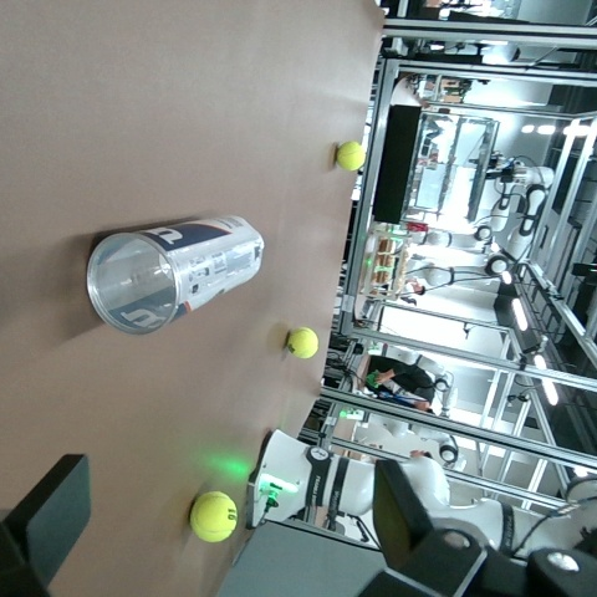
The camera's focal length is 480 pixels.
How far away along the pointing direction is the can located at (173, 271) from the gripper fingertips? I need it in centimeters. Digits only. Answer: 18.4
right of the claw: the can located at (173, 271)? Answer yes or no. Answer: No
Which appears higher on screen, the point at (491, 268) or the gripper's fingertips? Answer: The point at (491, 268)
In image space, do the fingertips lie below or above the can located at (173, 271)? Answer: Below
